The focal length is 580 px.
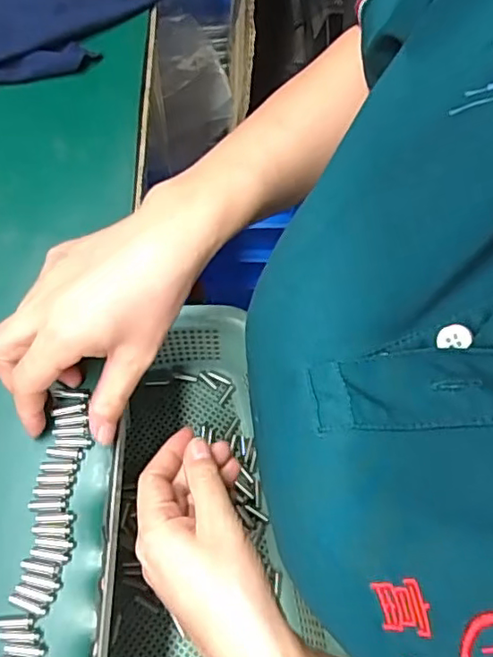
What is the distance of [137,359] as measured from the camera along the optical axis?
307 millimetres

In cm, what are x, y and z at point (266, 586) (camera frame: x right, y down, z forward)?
(0.7, 12.6, 28.4)

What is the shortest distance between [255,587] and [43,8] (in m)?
0.419

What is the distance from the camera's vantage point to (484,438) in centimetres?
18.5

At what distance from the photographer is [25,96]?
411mm

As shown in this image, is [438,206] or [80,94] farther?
[80,94]

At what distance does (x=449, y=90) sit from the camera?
22.4cm

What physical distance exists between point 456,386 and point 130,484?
0.337 meters

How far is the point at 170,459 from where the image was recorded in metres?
0.341

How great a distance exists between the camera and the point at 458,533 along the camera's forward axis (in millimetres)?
187

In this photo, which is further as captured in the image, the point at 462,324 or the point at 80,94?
the point at 80,94

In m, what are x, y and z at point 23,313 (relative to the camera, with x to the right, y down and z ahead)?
(-0.121, -0.008, 0.299)

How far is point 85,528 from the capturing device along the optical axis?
12.47 inches

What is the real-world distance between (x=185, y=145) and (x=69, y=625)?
1.682 ft

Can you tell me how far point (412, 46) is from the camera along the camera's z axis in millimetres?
255

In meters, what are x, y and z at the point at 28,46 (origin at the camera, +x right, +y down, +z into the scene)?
(-0.163, -0.207, 0.410)

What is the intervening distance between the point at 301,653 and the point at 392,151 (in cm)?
22.4

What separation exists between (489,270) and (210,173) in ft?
0.584

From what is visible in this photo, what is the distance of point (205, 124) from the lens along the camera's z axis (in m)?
0.645

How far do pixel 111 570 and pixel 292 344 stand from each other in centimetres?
17.6
